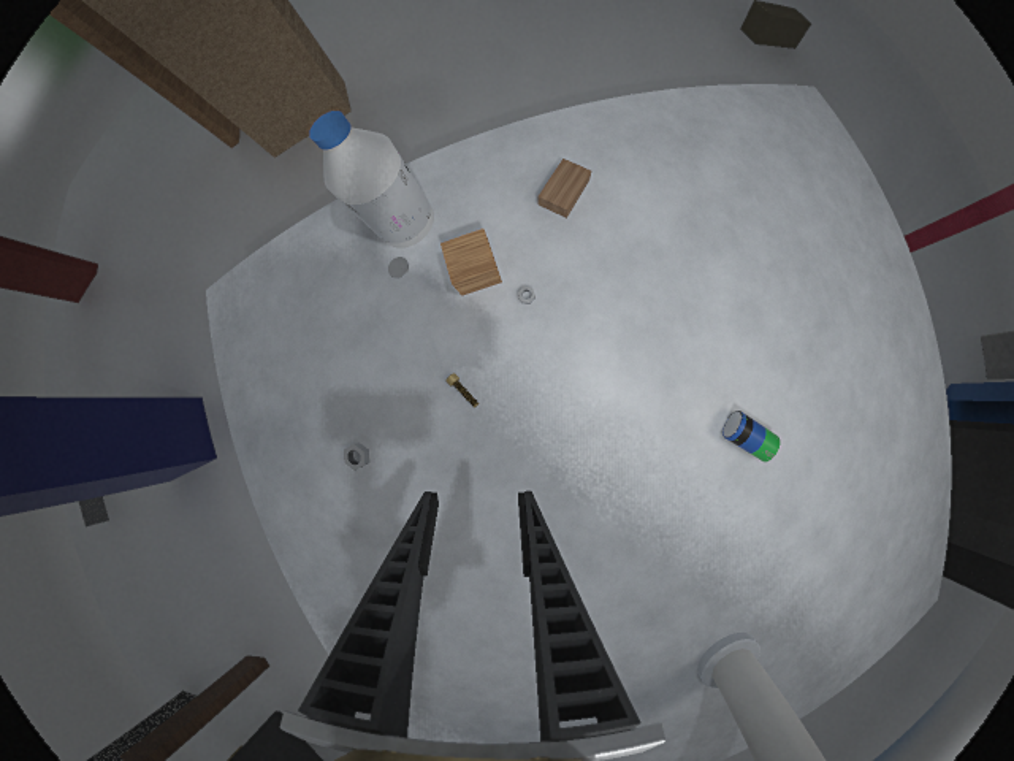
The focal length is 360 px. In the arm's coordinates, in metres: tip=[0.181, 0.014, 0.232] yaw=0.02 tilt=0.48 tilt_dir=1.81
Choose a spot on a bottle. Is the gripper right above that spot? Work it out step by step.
Bottle: at (373, 181)
Spot straight below the gripper: (515, 435)
Offset right in the picture ≈ -0.101 m
Offset up in the picture ≈ 0.216 m
Picture right, in the arm's axes = (cos(yaw), sin(yaw)) = (cos(0.02), sin(0.02)) = (1.000, 0.020)
Picture up, in the arm's axes = (-sin(yaw), cos(yaw)) = (-0.020, 1.000)
Move = offset right × picture right + offset up × picture up = -0.101 × (1.000, 0.020) + 0.216 × (-0.020, 1.000) = (-0.105, 0.214) m
Goal = tip + move = (0.181, 0.014) + (-0.105, 0.214) = (0.076, 0.228) m
Distance to move = √((-0.105)² + 0.214²) = 0.238 m
Lined up (within 0.02 m)? 0.238 ≥ 0.02, so no
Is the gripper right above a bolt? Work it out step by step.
Bolt: at (461, 389)
Spot straight below the gripper: (515, 435)
Offset right in the picture ≈ -0.052 m
Offset up in the picture ≈ 0.048 m
Picture right, in the arm's axes = (cos(yaw), sin(yaw)) = (cos(0.02), sin(0.02)) = (1.000, 0.020)
Picture up, in the arm's axes = (-sin(yaw), cos(yaw)) = (-0.020, 1.000)
Move = offset right × picture right + offset up × picture up = -0.052 × (1.000, 0.020) + 0.048 × (-0.020, 1.000) = (-0.053, 0.047) m
Goal = tip + move = (0.181, 0.014) + (-0.053, 0.047) = (0.128, 0.061) m
Distance to move = √((-0.053)² + 0.047²) = 0.071 m
Lined up (within 0.02 m)? 0.071 ≥ 0.02, so no
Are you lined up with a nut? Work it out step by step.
Nut: at (529, 290)
Spot straight below the gripper: (515, 435)
Offset right in the picture ≈ 0.018 m
Offset up in the picture ≈ 0.146 m
Picture right, in the arm's axes = (cos(yaw), sin(yaw)) = (cos(0.02), sin(0.02)) = (1.000, 0.020)
Picture up, in the arm's axes = (-sin(yaw), cos(yaw)) = (-0.020, 1.000)
Move = offset right × picture right + offset up × picture up = 0.018 × (1.000, 0.020) + 0.146 × (-0.020, 1.000) = (0.015, 0.146) m
Goal = tip + move = (0.181, 0.014) + (0.015, 0.146) = (0.196, 0.160) m
Distance to move = √(0.015² + 0.146²) = 0.147 m
Lined up (within 0.02 m)? 0.147 ≥ 0.02, so no
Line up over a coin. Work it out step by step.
Coin: at (398, 267)
Spot straight below the gripper: (515, 435)
Offset right in the picture ≈ -0.126 m
Offset up in the picture ≈ 0.185 m
Picture right, in the arm's axes = (cos(yaw), sin(yaw)) = (cos(0.02), sin(0.02)) = (1.000, 0.020)
Picture up, in the arm's axes = (-sin(yaw), cos(yaw)) = (-0.020, 1.000)
Move = offset right × picture right + offset up × picture up = -0.126 × (1.000, 0.020) + 0.185 × (-0.020, 1.000) = (-0.130, 0.182) m
Goal = tip + move = (0.181, 0.014) + (-0.130, 0.182) = (0.051, 0.196) m
Distance to move = √((-0.130)² + 0.182²) = 0.224 m
Lined up to begin with (within 0.02 m)? 0.224 ≥ 0.02, so no
